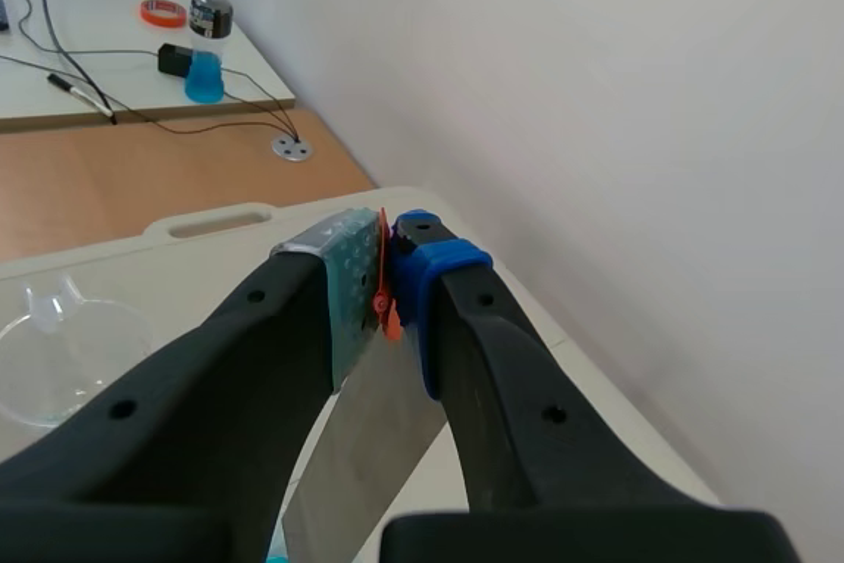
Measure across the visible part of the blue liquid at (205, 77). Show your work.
True size: about 8.9 cm
Endpoints: (205, 52), (205, 102)
Size in the image = 102 - 52 = 50 px
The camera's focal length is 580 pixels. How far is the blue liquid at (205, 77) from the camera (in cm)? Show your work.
Depth = focal length * true size / size in the image = 580 * 8.9 / 50 = 103.2 cm
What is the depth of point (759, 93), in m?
0.546
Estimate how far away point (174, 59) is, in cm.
106.1
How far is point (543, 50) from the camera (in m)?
0.722
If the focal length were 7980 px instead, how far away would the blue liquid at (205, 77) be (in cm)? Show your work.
Depth = focal length * true size / size in the image = 7980 * 8.9 / 50 = 1420.4 cm
